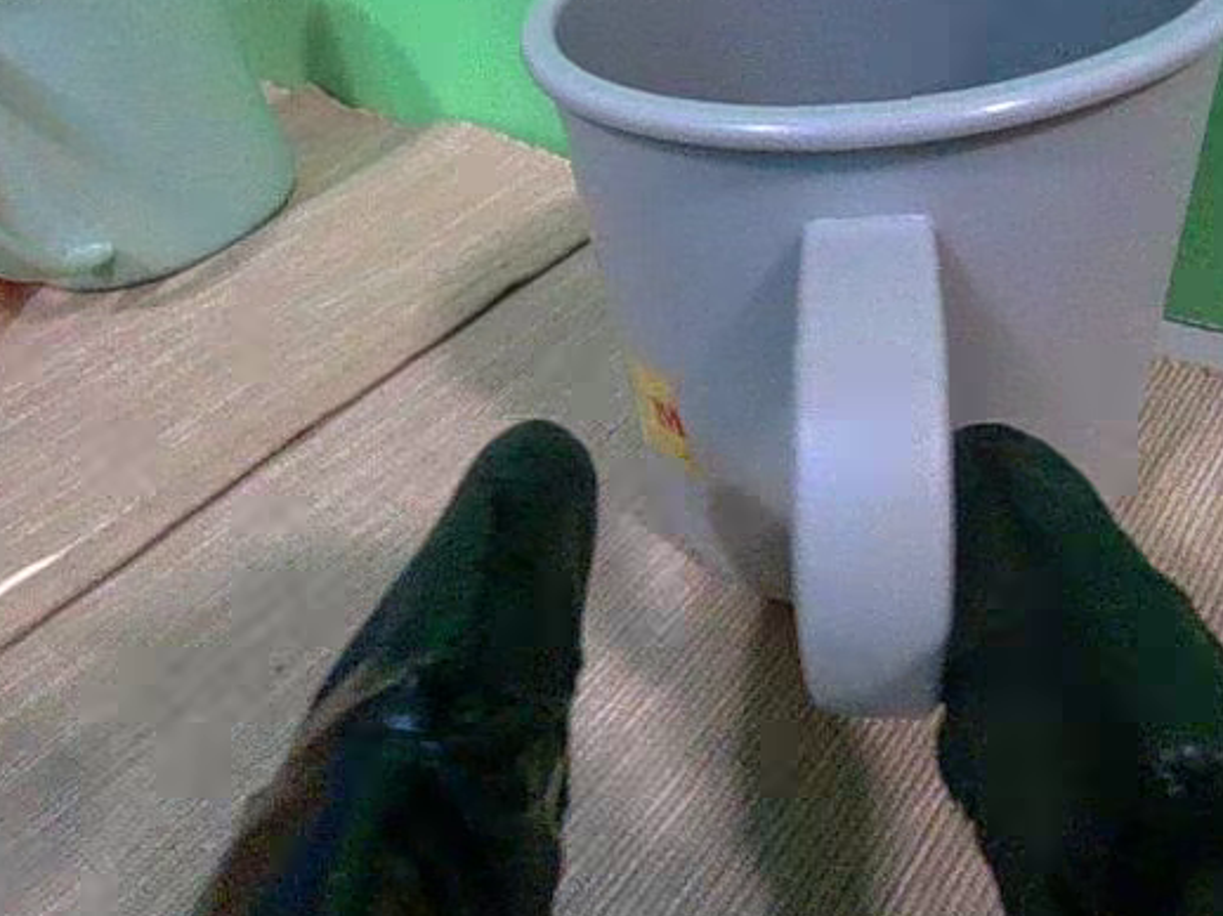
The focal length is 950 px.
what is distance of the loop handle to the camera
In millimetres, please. 93
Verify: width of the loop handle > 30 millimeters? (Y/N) N.
